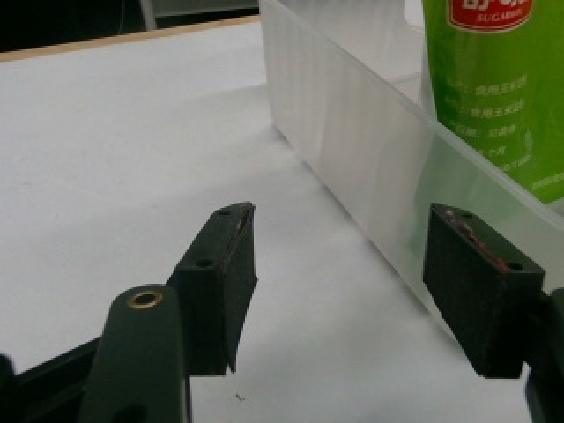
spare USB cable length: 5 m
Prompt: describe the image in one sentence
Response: An open black two-jaw gripper is over a white surface, next to a translucent plastic bin with a green package in it.

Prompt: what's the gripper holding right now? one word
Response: Nothing

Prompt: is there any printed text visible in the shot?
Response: Yes, there's printed text in view.

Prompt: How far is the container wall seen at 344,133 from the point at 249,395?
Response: 12.9cm.

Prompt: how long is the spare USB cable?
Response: The spare USB cable is 5 m long.

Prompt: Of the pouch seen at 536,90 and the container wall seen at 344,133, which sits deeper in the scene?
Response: The container wall.

